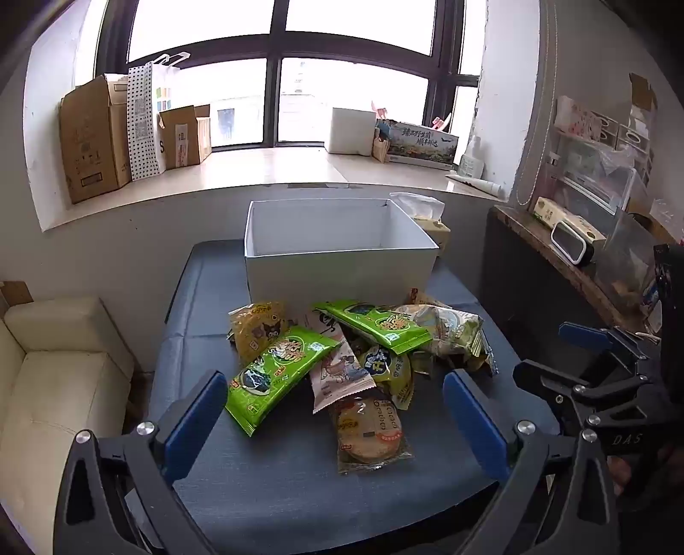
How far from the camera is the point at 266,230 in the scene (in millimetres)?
508

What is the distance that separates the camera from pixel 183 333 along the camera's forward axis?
0.358m

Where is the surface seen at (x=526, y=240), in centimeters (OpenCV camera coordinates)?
(51.7, -15.4, 57.3)

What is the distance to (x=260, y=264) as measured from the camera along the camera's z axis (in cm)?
32.7

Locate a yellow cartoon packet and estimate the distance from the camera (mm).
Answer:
(257, 329), 319 mm

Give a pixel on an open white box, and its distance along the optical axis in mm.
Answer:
(338,273), 368 mm

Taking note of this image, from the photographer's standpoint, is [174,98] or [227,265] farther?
[174,98]

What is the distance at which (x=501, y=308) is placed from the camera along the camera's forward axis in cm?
107.3

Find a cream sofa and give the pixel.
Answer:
(56, 384)

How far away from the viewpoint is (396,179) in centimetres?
65.3

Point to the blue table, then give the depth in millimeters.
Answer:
[265, 470], 232 millimeters

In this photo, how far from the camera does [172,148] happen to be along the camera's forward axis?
0.635m

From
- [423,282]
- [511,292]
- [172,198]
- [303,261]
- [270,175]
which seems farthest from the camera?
[511,292]

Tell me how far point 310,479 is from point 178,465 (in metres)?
0.220

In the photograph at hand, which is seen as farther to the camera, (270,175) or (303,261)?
(270,175)

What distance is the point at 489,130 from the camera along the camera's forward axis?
2.231 feet

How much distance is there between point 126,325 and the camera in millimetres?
658

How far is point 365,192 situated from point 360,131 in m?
0.402

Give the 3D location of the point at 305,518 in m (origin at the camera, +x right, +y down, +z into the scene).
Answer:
(-0.032, 0.225, 0.195)

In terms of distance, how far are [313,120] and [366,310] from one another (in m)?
0.960
